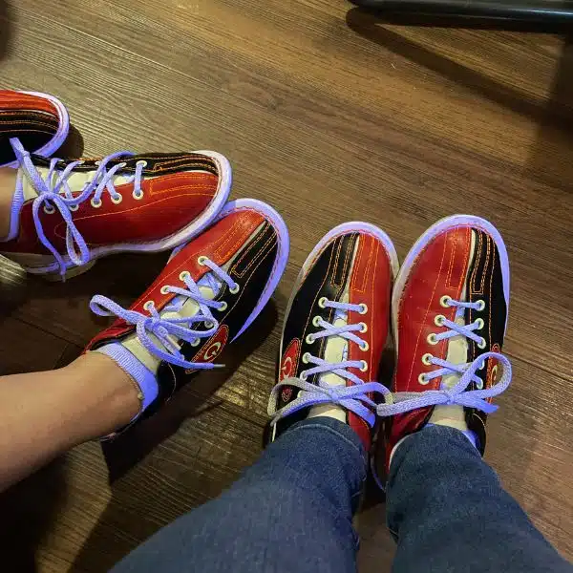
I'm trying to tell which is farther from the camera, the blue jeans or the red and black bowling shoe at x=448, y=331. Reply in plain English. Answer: The red and black bowling shoe is further.
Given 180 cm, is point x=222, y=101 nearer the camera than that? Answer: Yes
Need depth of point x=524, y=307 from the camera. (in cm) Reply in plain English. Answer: Looks like 76.9 cm.
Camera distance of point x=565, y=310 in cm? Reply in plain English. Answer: 76.9 cm, roughly.
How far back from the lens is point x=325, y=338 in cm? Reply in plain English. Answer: About 73.8 cm from the camera.
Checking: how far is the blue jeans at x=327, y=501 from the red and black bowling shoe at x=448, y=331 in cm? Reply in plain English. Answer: Somewhere around 21.8 cm.
